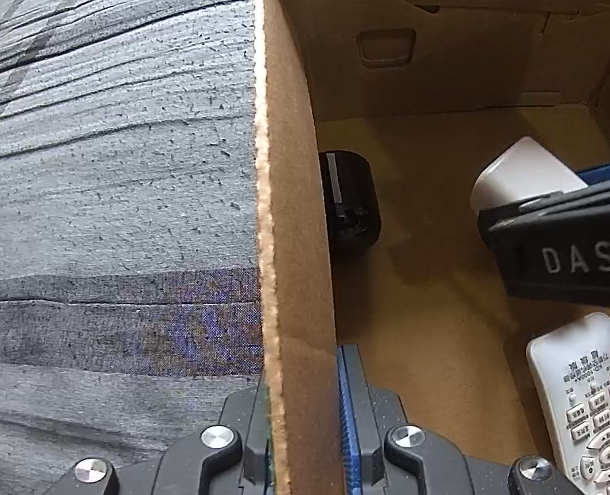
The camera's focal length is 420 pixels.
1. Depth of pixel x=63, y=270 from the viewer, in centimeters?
About 20.8 cm.
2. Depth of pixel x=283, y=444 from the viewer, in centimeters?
About 6.8 cm.
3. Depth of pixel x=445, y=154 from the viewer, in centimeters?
About 21.7 cm.
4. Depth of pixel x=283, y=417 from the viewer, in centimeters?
About 7.0 cm.
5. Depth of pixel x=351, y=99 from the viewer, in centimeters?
About 21.9 cm.
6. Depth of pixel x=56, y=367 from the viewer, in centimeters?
About 18.2 cm.
